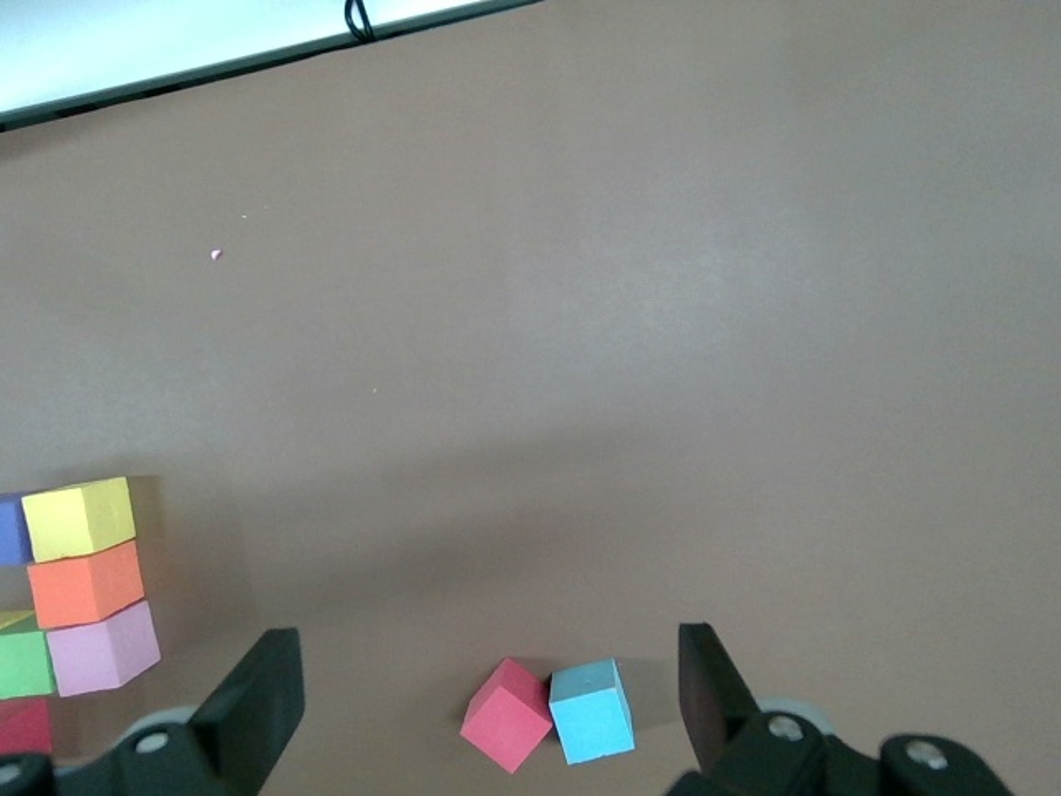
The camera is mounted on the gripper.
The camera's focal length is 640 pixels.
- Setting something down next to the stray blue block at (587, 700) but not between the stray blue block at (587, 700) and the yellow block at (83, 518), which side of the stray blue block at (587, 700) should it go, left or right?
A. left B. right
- B. right
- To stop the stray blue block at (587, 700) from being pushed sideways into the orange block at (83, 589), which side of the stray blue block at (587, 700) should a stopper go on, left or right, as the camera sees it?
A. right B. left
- B. left
